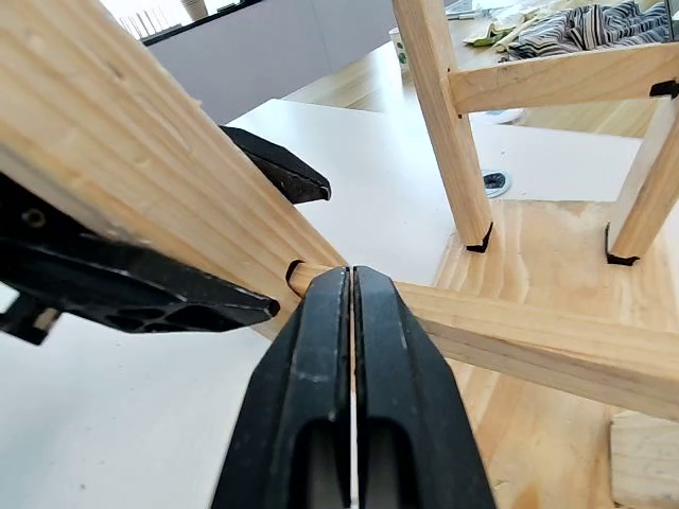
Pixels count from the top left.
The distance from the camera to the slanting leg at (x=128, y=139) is 8 centimeters.
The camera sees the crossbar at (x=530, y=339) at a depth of 8 centimeters.
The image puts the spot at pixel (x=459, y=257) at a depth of 26 centimeters.
